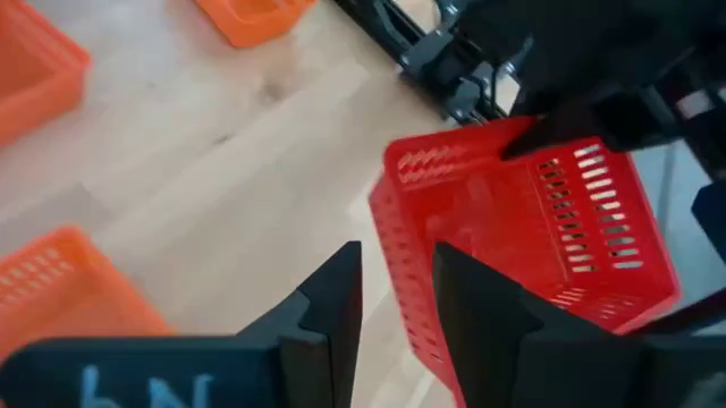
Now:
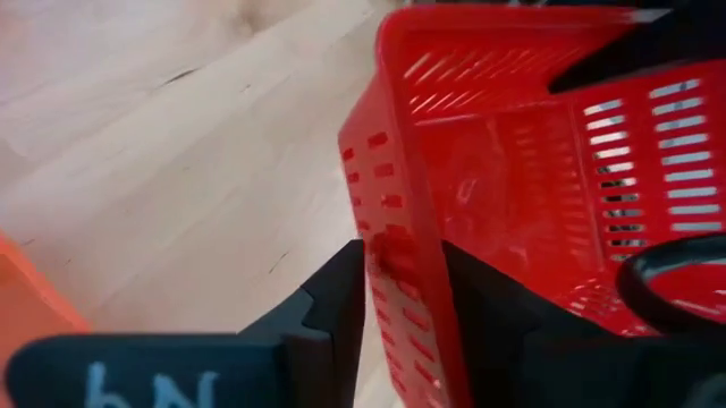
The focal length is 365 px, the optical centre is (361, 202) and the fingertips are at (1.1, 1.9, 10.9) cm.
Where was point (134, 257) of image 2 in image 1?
[195, 274]
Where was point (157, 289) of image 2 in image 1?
[214, 298]
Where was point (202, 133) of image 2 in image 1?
[240, 181]
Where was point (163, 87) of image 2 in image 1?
[210, 148]
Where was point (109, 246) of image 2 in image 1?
[176, 266]
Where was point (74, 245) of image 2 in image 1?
[150, 267]
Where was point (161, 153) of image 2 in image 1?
[210, 198]
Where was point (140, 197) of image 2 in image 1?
[196, 230]
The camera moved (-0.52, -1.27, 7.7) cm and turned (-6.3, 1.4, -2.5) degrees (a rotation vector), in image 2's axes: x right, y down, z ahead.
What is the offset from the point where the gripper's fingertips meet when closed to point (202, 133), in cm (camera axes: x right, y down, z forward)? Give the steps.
Same point in image 1: (240, 181)
Lens distortion: small
With the camera's turn undone = (240, 181) rotated by (6.3, -1.4, 2.5) degrees = (230, 134)
Parallax in x = 230 - 202 = 28 px
Pixels from centre = 230 - 361 = -131 px
Depth = (focal length × move right - pixels from centre × move ahead) / parallax = (365 × (-0.52) - (-131) × 7.7) / 28 = (-189.8 - (-1008.7)) / 28 = 818.9 / 28 = 29.2 cm
Right of the camera = (x - centre x) × depth / focal length = (202 - 361) × 29.2 / 365 = -12.7 cm
Down from the camera = (y - centre y) × depth / focal length = (133 - 202) × 29.2 / 365 = -5.5 cm
From the fingertips = (right, down, depth) - fingertips = (-12.7, -5.5, 29.2) - (1.1, 1.9, 10.9) = (-13.8, -7.4, 18.3) cm
Would the fingertips close on that exact spot? no
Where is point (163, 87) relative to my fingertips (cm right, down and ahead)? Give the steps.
Same point in image 1: (210, 148)
Lens distortion: small
With the camera's turn undone = (210, 148) rotated by (6.3, -1.4, 2.5) degrees = (199, 98)
Parallax in x = 199 - 163 = 36 px
Pixels from centre = 199 - 361 = -162 px
Depth = (focal length × move right - pixels from centre × move ahead) / parallax = (365 × (-0.52) - (-162) × 7.7) / 36 = (-189.8 - (-1247.4)) / 36 = 1057.6 / 36 = 29.4 cm
Right of the camera ≈ -16.1 cm
Down from the camera ≈ -9.3 cm
From the fingertips = (right, down, depth) - fingertips = (-16.1, -9.3, 29.4) - (1.1, 1.9, 10.9) = (-17.2, -11.2, 18.5) cm
Would the fingertips close on that exact spot? no
